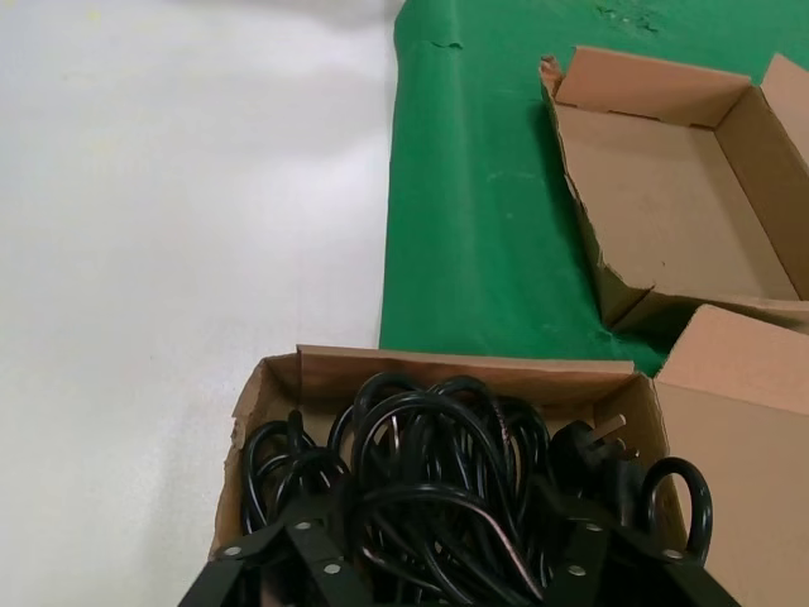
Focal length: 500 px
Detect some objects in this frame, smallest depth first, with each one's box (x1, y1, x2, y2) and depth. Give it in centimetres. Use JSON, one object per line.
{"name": "brown cardboard box", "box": [214, 306, 809, 607], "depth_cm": 27.7}
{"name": "green mat", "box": [380, 0, 809, 373], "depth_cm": 35.1}
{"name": "brown cardboard box", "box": [541, 47, 809, 334], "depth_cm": 43.5}

